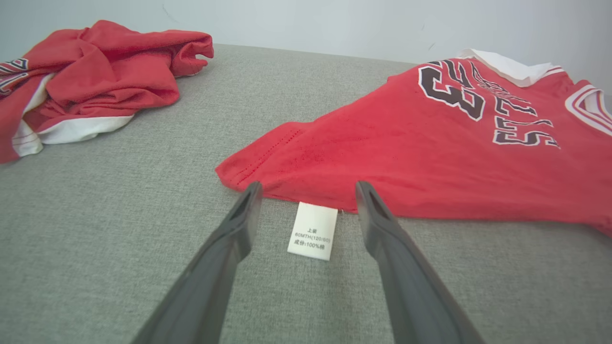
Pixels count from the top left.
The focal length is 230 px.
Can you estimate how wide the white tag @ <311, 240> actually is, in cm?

roughly 2.6 centimetres

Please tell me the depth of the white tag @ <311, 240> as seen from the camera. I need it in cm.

roughly 14.6 centimetres

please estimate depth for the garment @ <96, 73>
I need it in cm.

roughly 19.1 centimetres

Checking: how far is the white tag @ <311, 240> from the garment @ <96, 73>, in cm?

roughly 23.3 centimetres

